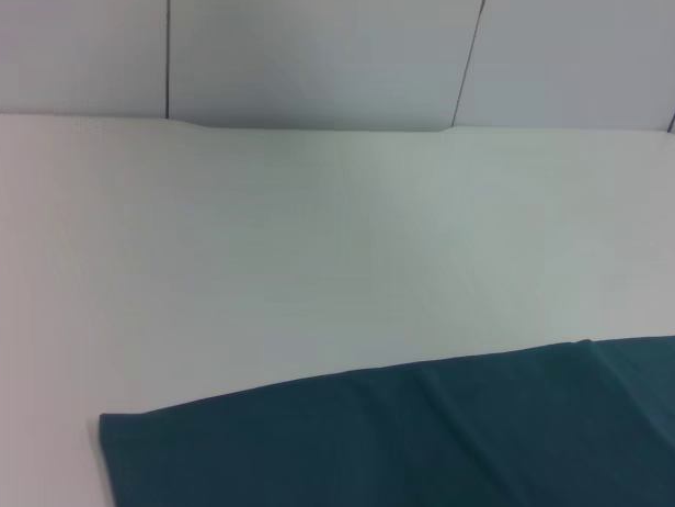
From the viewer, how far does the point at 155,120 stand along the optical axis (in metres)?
0.810

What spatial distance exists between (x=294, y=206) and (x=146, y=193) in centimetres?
14.5

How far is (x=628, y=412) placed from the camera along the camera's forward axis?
1.554 ft

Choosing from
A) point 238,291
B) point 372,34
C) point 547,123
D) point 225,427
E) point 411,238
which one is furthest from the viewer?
point 547,123

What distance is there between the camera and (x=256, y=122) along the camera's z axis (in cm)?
85.1

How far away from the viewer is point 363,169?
778 millimetres

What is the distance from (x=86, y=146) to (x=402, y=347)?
43.0cm

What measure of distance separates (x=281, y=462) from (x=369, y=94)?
0.597 metres

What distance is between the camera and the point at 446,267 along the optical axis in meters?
0.616

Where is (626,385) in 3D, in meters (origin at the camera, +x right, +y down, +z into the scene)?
(0.210, 0.097, 0.494)

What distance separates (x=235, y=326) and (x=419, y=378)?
0.459 ft

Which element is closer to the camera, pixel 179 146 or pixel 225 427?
pixel 225 427

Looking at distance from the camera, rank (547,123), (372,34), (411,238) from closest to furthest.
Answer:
(411,238), (372,34), (547,123)

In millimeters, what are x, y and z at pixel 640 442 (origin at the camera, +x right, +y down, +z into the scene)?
(202, 126, 451)

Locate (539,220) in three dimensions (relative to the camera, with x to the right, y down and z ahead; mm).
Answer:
(218, -36, 730)

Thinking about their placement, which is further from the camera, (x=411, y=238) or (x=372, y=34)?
(x=372, y=34)

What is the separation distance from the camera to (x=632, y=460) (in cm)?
43.7

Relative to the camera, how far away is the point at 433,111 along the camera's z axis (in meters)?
0.924

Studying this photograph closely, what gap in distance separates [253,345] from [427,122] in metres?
0.546

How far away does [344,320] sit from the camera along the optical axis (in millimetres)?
521

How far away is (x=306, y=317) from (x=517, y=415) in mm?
170

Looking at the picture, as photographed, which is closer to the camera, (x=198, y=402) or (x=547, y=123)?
(x=198, y=402)

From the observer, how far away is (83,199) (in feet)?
2.040
